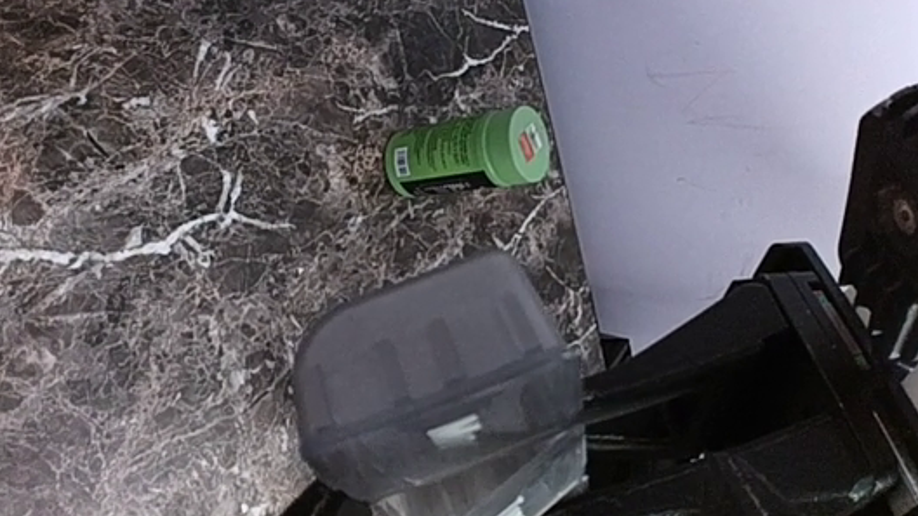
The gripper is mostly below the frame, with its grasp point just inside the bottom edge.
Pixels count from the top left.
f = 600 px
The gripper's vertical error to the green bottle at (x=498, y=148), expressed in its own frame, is 0.04m down.
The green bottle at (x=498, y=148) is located 0.28m from the end effector's fingertips.
